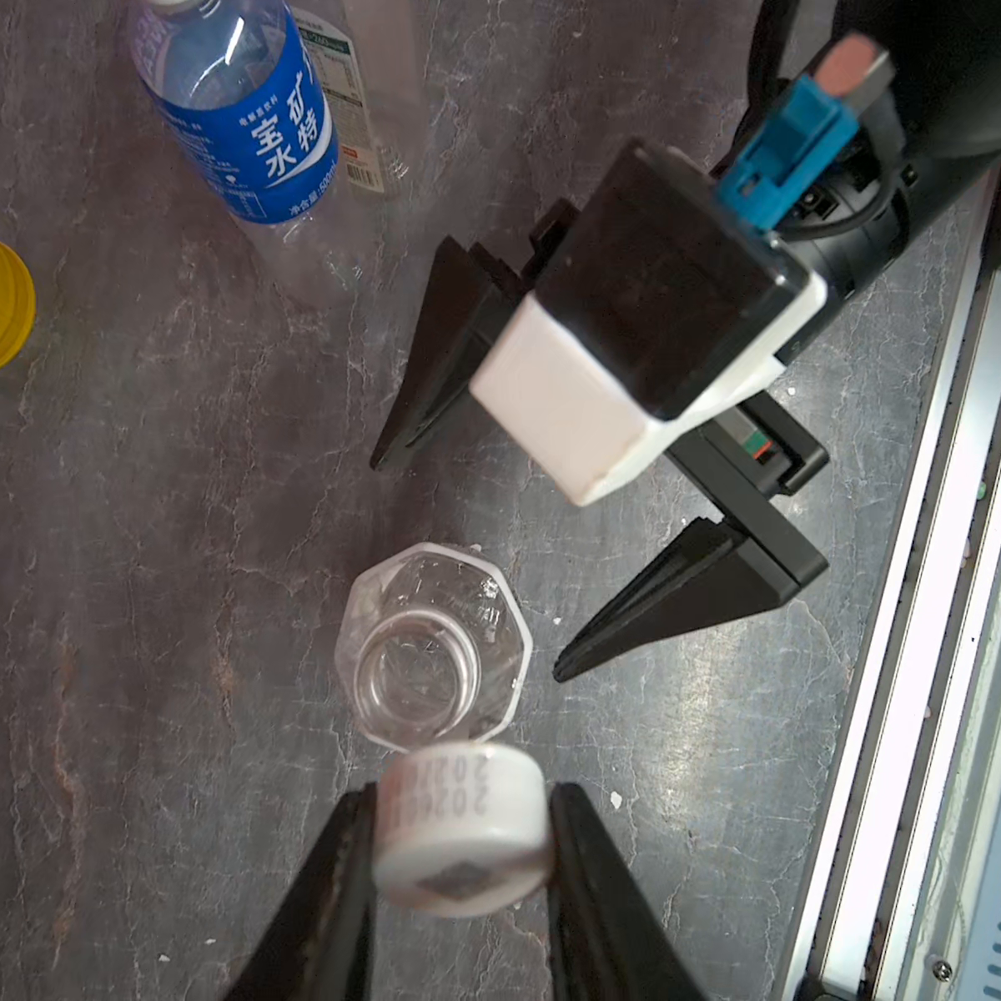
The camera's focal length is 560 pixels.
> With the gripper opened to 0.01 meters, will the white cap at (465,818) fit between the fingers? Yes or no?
No.
